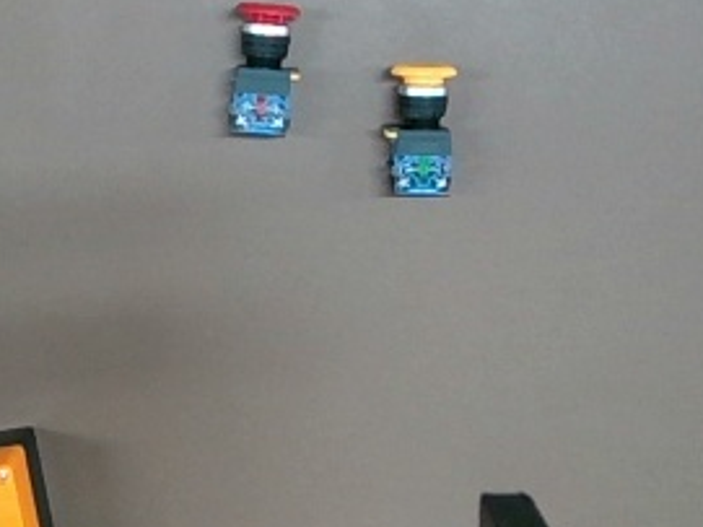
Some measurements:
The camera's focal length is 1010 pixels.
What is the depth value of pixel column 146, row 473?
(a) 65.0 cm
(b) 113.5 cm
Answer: (a)
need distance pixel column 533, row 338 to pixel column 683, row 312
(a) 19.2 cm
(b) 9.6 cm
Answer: (b)
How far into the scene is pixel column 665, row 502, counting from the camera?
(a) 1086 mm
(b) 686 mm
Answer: (b)
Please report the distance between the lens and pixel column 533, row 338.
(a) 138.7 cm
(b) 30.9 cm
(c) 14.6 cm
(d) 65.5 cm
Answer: (d)
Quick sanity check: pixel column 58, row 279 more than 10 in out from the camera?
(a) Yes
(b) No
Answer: (a)
